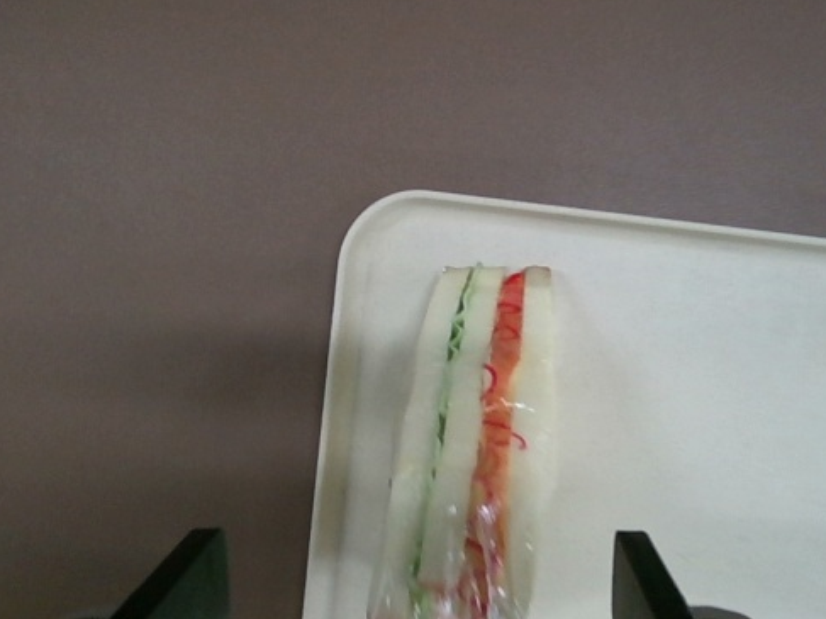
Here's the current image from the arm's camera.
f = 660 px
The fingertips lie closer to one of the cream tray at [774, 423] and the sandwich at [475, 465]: the sandwich.
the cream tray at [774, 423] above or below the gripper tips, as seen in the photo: Above.
